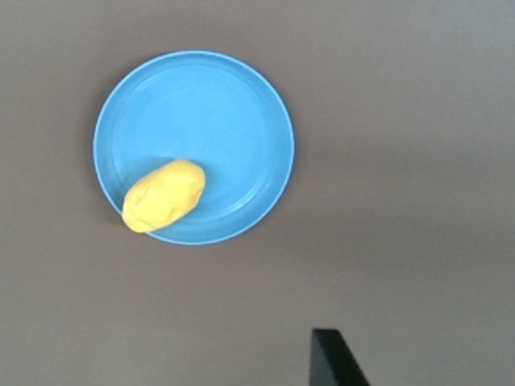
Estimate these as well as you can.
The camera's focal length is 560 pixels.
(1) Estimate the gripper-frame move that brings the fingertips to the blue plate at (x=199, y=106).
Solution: Move 2.6 centimeters to the right, 4.1 centimeters up and 40.8 centimeters forward.
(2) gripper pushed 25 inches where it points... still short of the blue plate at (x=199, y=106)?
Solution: no
